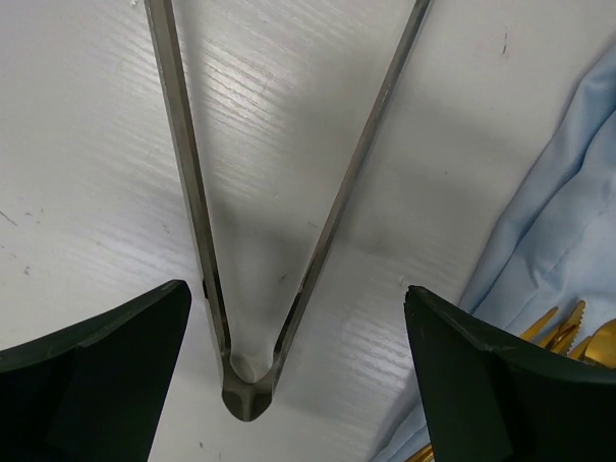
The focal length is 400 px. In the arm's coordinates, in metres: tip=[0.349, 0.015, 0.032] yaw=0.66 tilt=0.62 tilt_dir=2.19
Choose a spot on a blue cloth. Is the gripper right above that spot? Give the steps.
Blue cloth: pixel (562, 241)
Where the gripper would land: (294, 275)
Offset right in the image ≈ 0.099 m
Offset up in the image ≈ 0.020 m
Image right, in the arm's axes = (cos(yaw), sin(yaw)) = (cos(0.66), sin(0.66)) = (0.790, 0.613)
Image up, in the arm's axes = (-sin(yaw), cos(yaw)) = (-0.613, 0.790)
Move = offset right * image right + offset up * image up = 0.099 * (0.790, 0.613) + 0.020 * (-0.613, 0.790) = (0.066, 0.076) m
Goal = tip + move = (0.349, 0.015) + (0.066, 0.076) = (0.415, 0.091) m
Length of the move = sqrt(0.066^2 + 0.076^2) = 0.101 m
Lined up (within 0.02 m)? 0.101 >= 0.02, so no
